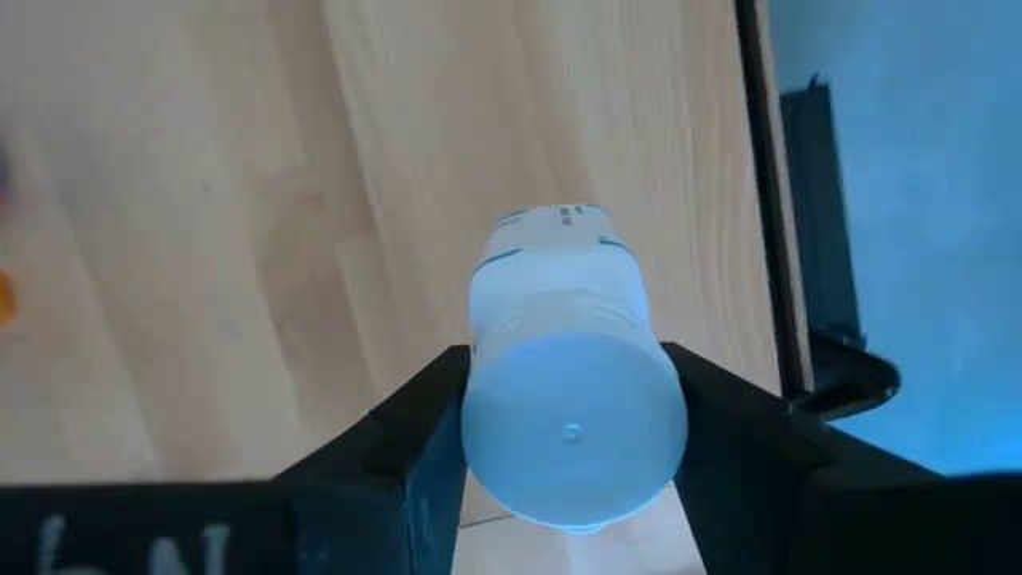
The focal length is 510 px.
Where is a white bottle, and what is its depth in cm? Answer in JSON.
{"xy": [572, 409], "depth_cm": 8.1}
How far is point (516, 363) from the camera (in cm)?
8.0
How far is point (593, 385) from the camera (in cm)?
8.0
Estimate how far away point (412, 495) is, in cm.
6.2
